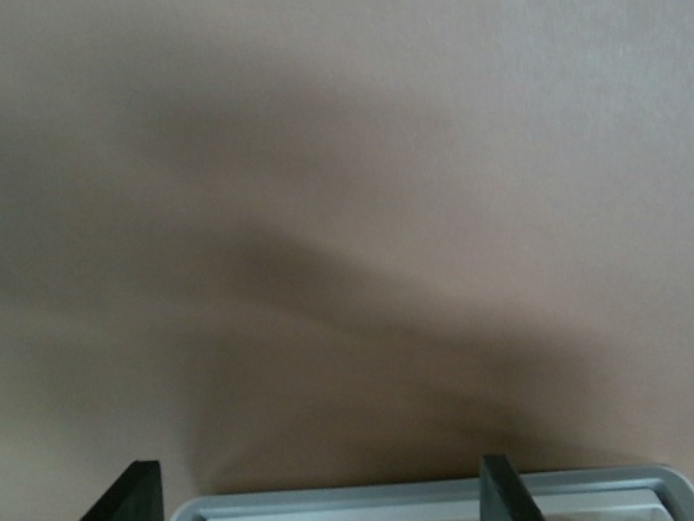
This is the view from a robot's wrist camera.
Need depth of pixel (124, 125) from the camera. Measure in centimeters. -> 24.7
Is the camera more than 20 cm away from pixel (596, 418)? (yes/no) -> Yes.
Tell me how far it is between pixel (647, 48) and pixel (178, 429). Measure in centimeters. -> 30.1
